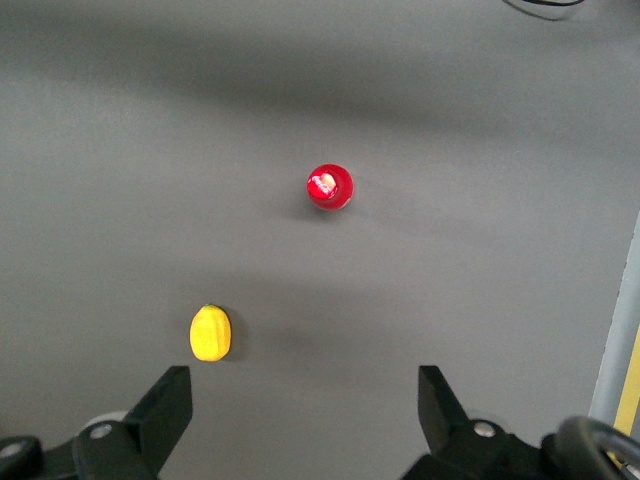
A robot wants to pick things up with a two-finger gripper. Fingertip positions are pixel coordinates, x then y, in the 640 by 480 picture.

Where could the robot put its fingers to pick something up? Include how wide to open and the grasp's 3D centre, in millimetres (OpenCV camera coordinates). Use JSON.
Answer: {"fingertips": [[315, 213], [342, 163]], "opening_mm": 54, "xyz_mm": [4, -50, 376]}

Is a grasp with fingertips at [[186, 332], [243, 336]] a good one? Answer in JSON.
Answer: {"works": true}

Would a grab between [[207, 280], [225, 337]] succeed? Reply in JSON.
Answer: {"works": false, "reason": "finger_hits_object"}

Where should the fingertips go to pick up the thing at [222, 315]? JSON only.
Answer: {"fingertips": [[188, 341], [241, 319]]}

